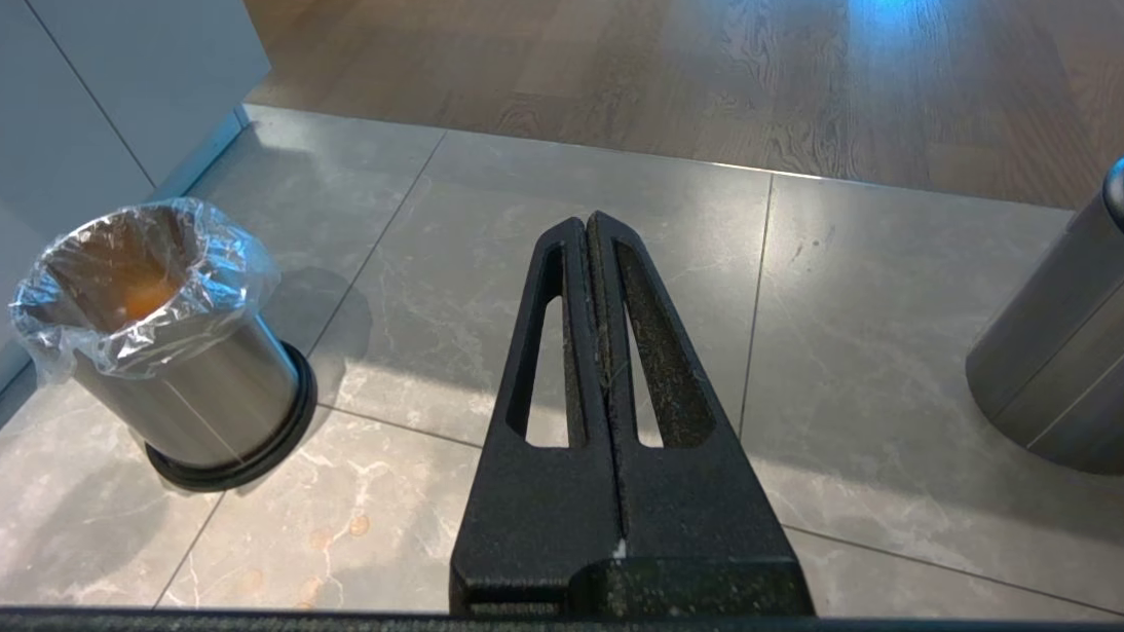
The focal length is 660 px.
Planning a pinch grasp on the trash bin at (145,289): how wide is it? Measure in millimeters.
230 millimeters
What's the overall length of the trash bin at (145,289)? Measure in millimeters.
351 millimeters
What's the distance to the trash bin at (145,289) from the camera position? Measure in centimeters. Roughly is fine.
77 centimeters
